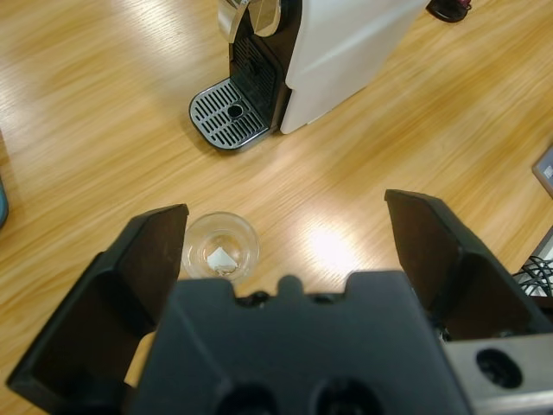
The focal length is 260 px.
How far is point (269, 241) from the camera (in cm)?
32.6
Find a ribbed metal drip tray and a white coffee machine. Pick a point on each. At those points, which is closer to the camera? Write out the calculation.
Ribbed metal drip tray: pixel (223, 114), depth ≈ 31.7 cm
White coffee machine: pixel (302, 55), depth ≈ 21.4 cm
Comparison: 21.4 < 31.7
Closer: white coffee machine
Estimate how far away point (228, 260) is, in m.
0.312
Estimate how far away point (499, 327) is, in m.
0.070
